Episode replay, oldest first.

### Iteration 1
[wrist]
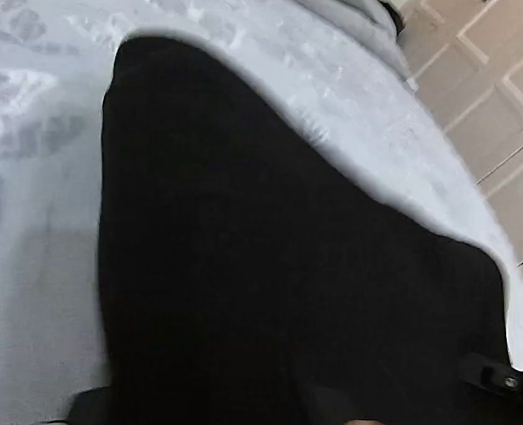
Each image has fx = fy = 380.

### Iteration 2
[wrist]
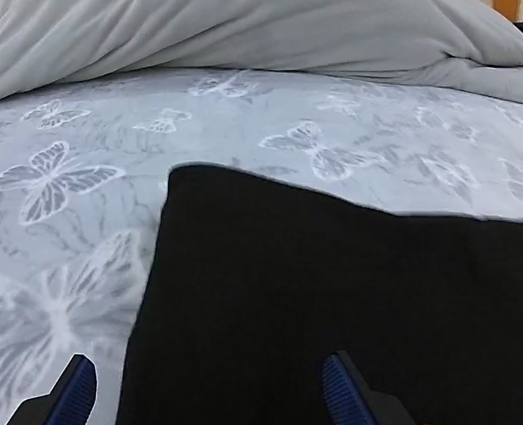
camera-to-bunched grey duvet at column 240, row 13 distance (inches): 21
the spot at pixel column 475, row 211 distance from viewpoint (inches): 14
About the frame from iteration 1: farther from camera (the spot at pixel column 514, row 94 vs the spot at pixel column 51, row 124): spot at pixel column 514, row 94
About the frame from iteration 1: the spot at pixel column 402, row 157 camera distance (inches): 20
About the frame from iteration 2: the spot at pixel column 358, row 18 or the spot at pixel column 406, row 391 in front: spot at pixel column 406, row 391
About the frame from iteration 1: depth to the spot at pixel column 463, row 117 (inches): 63
